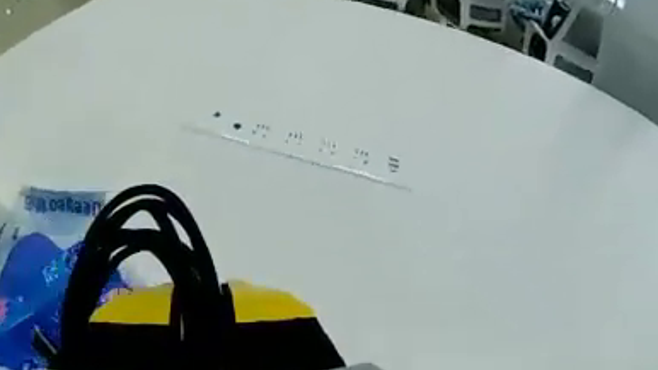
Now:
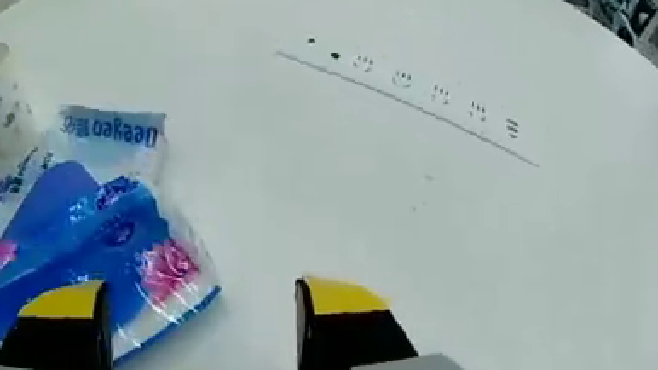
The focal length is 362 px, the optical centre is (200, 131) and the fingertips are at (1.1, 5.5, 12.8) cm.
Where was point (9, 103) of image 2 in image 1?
out of view
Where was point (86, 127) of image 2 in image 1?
[43, 204]
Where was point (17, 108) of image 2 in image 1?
out of view
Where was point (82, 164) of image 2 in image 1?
[45, 234]
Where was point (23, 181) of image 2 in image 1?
out of view
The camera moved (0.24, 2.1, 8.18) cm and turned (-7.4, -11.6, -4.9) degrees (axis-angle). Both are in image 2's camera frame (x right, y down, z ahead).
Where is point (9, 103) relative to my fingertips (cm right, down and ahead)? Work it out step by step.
In image 1: out of view, so can't triangulate
Depth: about 25.4 cm
Right of the camera: about -14.9 cm
Down from the camera: about -2.2 cm
From the fingertips = (right, down, depth) - fingertips = (-14.9, -2.2, 25.4) - (1.1, 5.5, 12.8) = (-16.0, -7.7, 12.6) cm
Would closing now pinch that exact spot? no
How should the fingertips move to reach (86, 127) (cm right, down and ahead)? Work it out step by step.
In image 1: (43, 204)
Lens distortion: too large to triangulate
Depth: about 28.0 cm
Right of the camera: about -9.2 cm
Down from the camera: about -0.4 cm
From the fingertips = (right, down, depth) - fingertips = (-9.2, -0.4, 28.0) - (1.1, 5.5, 12.8) = (-10.3, -5.9, 15.2) cm
Would closing now pinch that exact spot? no
